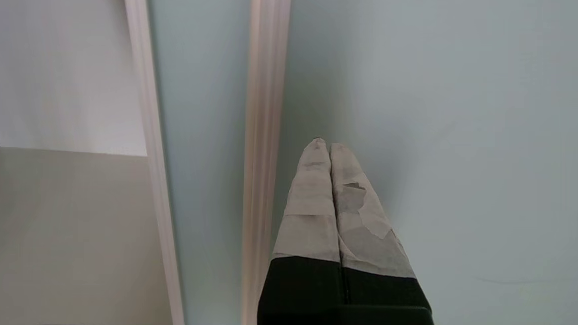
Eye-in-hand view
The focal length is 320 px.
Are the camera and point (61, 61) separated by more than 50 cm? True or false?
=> true
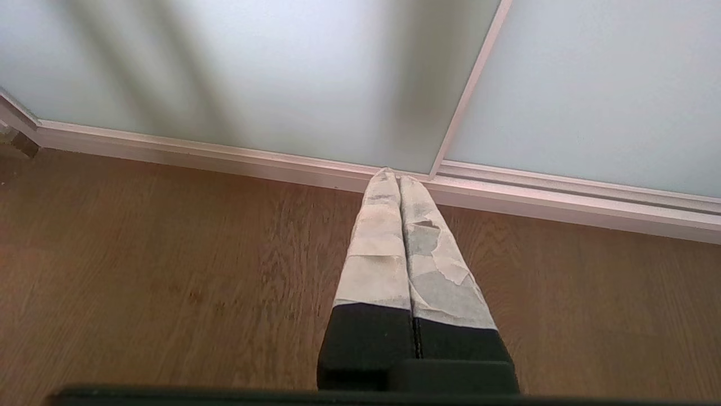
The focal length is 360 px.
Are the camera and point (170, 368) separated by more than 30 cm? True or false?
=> true
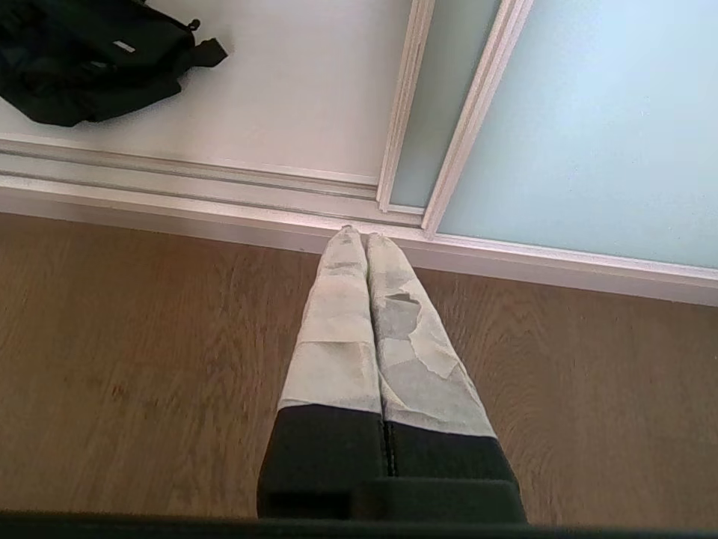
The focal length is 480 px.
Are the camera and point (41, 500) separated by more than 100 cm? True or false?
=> false
